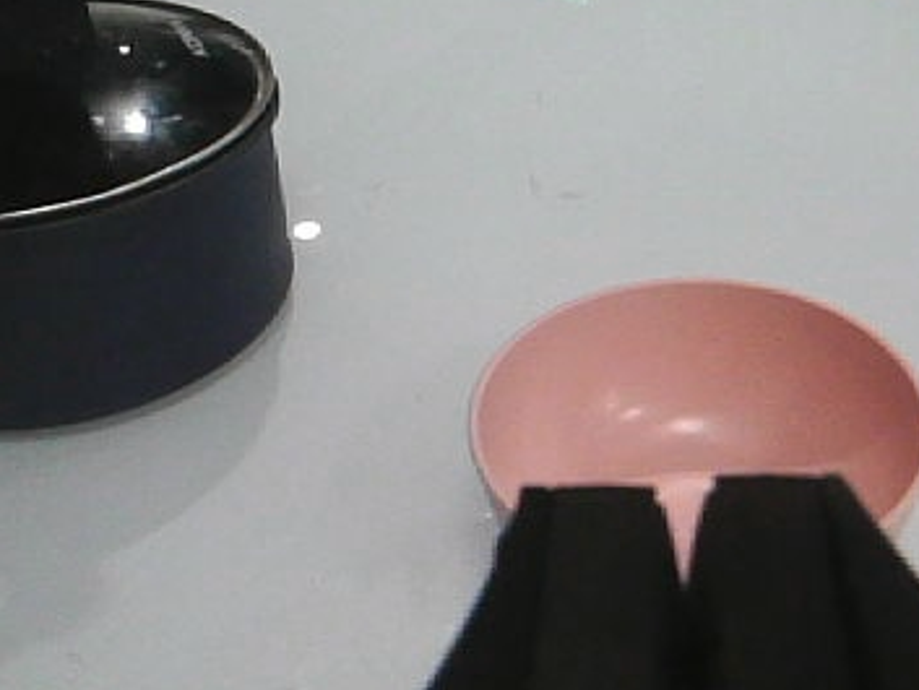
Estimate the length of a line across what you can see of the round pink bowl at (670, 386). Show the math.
True span ≈ 13.6 cm
Edges: (474, 456), (915, 379)
Span in the image = √((915 - 474)² + (456 - 379)²) = 448 px
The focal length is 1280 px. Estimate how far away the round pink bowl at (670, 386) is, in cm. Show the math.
Depth = focal length · true span / span in the image = 1280 · 13.6 / 448 = 38.9 cm
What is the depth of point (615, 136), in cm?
64.2
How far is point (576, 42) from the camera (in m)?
0.745
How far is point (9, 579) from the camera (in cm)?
39.1
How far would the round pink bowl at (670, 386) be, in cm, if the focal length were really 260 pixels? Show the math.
Depth = focal length · true span / span in the image = 260 · 13.6 / 448 = 7.9 cm
